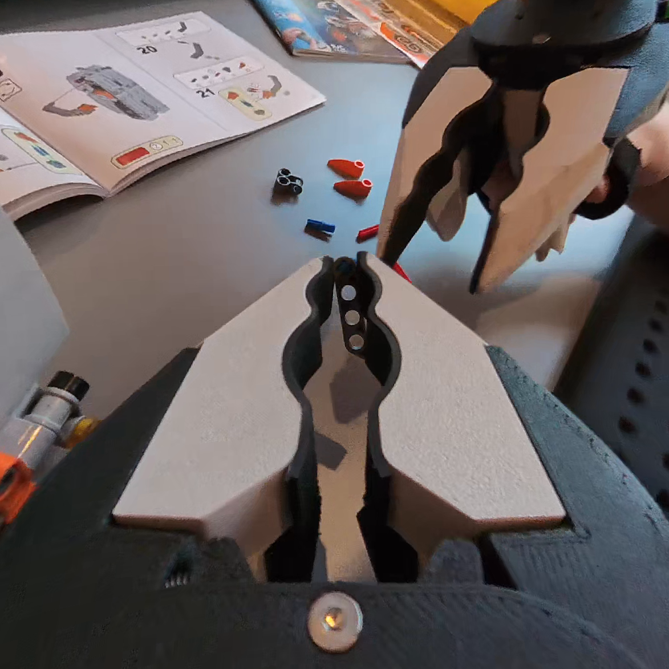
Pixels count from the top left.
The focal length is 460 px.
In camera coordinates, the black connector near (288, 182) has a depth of 26 centimetres.
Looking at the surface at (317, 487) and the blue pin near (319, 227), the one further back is the blue pin near (319, 227).
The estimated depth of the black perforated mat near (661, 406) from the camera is 22 centimetres.
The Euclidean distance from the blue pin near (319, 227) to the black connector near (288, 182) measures 3 centimetres.
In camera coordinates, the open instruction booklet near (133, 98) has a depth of 25 centimetres.
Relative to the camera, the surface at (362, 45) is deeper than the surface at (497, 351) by 30 centimetres.
